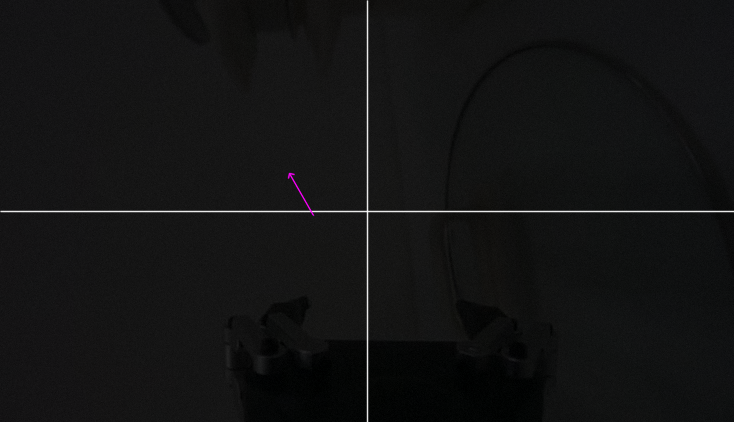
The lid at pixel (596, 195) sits 199 millimeters from the camera.
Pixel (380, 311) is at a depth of 596 millimeters.
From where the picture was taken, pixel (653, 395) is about 185 millimeters away.
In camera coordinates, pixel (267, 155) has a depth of 569 millimeters.
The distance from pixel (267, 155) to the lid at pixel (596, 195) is 467 millimeters.
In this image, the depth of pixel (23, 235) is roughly 531 millimeters.
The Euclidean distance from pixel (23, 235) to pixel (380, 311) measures 528 millimeters.
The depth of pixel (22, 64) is 517 millimeters.
